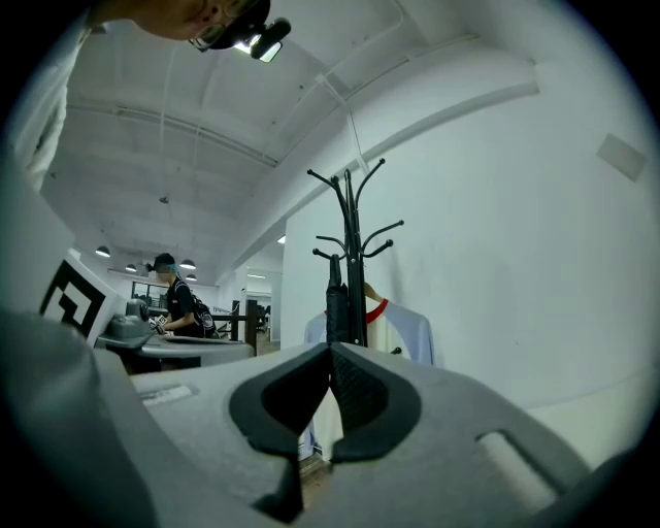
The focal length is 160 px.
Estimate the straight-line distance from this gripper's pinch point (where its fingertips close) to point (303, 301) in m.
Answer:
1.161

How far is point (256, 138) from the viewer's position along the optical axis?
1862mm

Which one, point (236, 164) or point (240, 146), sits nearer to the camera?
point (240, 146)

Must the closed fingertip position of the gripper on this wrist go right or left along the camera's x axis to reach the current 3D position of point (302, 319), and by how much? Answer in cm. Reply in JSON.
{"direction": "left", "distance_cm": 21.8}

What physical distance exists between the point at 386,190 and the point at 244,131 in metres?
2.364

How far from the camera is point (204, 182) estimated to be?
2.610 m

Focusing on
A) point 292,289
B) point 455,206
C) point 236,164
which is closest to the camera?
point 455,206

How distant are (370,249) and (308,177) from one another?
3.650ft

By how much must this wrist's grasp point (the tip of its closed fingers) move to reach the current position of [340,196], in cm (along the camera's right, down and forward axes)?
(3.4, -23.3, 30.1)

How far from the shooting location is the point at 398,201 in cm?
77.5

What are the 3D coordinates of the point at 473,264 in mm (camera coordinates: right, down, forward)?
(551, 10, 476)

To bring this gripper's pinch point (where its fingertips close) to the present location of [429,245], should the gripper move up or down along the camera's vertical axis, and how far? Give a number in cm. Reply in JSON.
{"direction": "up", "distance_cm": 12.4}

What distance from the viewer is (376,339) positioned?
47.2cm

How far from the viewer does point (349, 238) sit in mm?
521

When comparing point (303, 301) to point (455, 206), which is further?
point (303, 301)

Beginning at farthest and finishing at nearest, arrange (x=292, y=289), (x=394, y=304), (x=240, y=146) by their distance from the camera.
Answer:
(x=240, y=146), (x=292, y=289), (x=394, y=304)

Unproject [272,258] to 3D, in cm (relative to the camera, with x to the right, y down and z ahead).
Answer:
(-178.5, -11.3, 459.3)

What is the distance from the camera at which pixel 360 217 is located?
948 mm

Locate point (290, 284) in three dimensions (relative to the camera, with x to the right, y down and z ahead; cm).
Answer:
(-38.1, 20.7, 141.8)

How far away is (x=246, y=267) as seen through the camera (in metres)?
4.397

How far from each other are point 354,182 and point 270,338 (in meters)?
5.424

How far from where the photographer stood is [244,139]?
183.8 centimetres

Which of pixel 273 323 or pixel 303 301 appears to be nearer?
pixel 303 301

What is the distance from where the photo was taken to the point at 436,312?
21.47 inches

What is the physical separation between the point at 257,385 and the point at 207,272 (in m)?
7.211

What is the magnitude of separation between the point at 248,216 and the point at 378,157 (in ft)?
10.095

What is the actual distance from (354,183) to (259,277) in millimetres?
4967
